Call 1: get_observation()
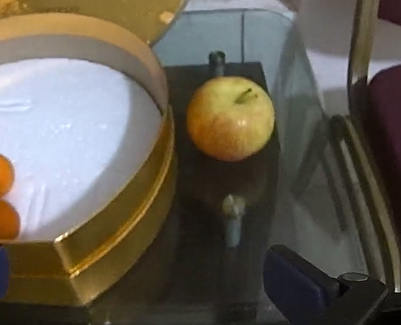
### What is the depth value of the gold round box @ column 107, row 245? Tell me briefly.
Somewhere near 319 mm.

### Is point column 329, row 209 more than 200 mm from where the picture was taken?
Yes

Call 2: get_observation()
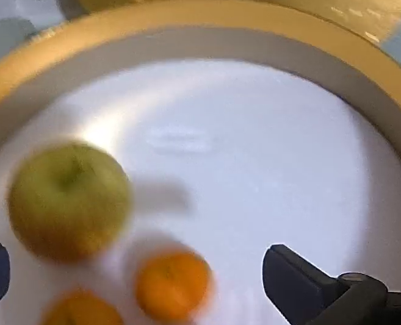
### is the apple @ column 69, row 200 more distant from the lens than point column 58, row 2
No

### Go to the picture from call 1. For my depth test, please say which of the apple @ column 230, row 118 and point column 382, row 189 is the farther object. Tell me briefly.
Point column 382, row 189, I'd say.

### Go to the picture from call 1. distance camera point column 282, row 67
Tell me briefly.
It's about 581 mm away.

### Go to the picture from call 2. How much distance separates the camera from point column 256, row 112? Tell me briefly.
It's about 344 mm away.

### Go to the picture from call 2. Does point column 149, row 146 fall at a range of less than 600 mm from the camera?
Yes

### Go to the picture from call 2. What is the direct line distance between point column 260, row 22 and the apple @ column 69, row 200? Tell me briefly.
Close to 196 mm.

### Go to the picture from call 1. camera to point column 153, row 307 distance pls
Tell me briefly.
Roughly 349 mm from the viewpoint.

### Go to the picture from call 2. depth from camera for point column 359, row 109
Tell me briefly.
328 mm.

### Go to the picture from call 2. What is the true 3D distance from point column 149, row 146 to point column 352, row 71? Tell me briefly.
Just about 158 mm.

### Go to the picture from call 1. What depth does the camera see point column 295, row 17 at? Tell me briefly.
That's 647 mm.

